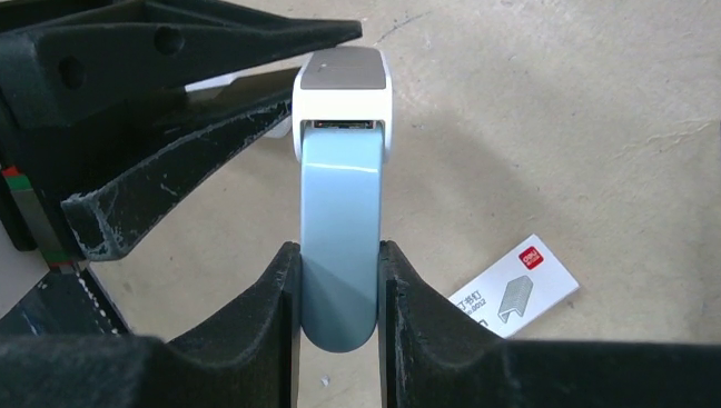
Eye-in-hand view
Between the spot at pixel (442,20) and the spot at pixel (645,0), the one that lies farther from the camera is the spot at pixel (442,20).
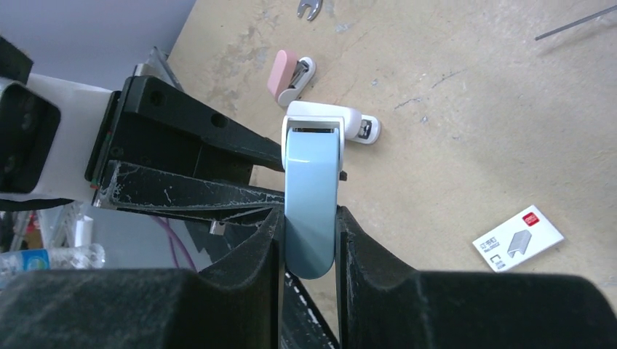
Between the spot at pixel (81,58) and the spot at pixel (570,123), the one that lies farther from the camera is the spot at pixel (81,58).
